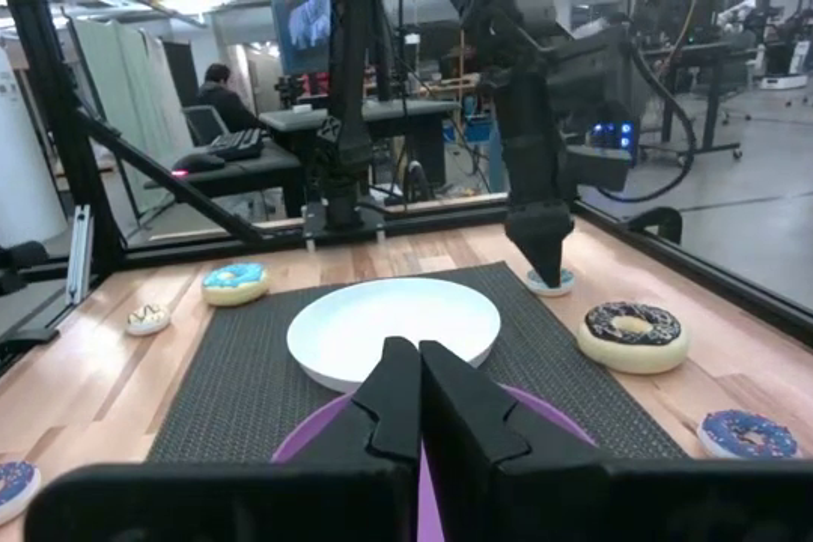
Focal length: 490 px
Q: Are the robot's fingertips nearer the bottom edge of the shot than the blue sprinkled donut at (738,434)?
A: No
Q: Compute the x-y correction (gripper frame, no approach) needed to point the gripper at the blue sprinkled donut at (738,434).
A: Right by 21.4 centimetres, down by 14.1 centimetres
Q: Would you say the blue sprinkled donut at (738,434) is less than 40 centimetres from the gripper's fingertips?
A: Yes
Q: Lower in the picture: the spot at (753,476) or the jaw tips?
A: The spot at (753,476)
